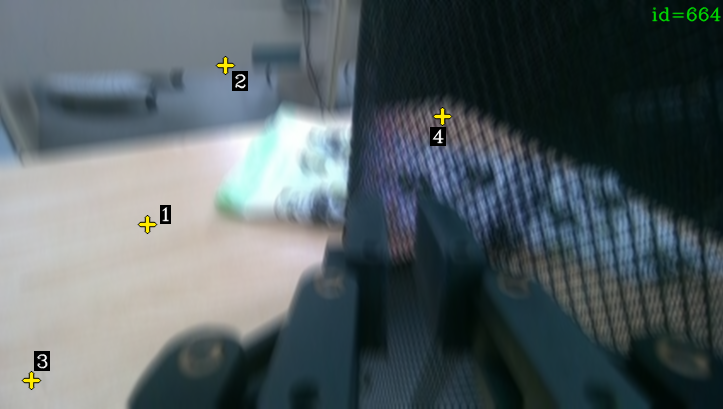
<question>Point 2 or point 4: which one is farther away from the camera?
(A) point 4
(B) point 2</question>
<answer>B</answer>
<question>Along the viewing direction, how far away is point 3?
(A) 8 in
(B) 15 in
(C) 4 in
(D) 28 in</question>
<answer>A</answer>
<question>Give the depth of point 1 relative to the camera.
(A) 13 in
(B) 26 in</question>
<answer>A</answer>
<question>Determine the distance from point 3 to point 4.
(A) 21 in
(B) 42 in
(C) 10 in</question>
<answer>C</answer>
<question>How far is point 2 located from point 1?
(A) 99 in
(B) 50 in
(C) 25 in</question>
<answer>B</answer>
